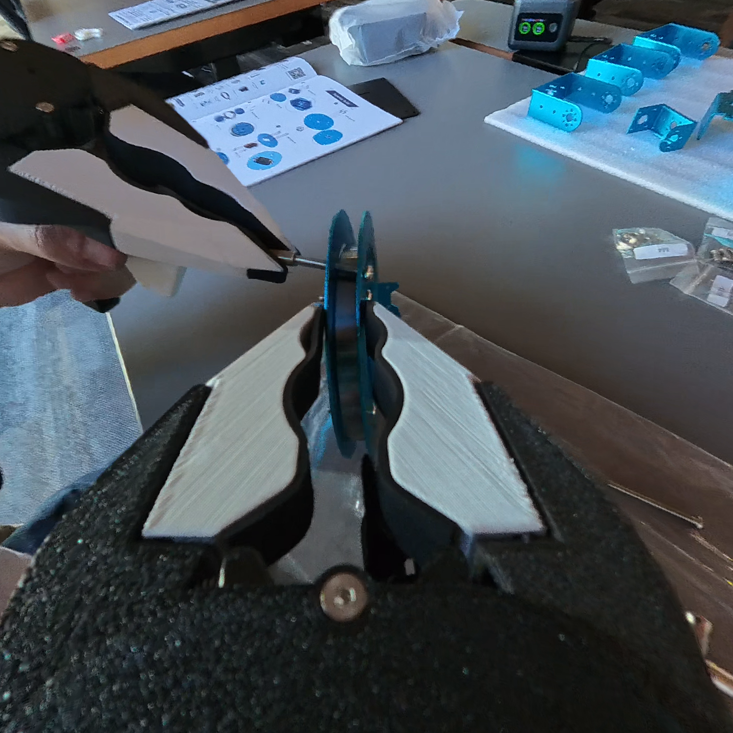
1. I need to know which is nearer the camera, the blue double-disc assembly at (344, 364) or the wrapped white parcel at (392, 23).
the blue double-disc assembly
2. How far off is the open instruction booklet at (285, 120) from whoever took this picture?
roughly 18.8 inches
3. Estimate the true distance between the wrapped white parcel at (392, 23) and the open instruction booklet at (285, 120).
roughly 8.8 inches
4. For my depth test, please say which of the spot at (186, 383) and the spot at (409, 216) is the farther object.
the spot at (409, 216)
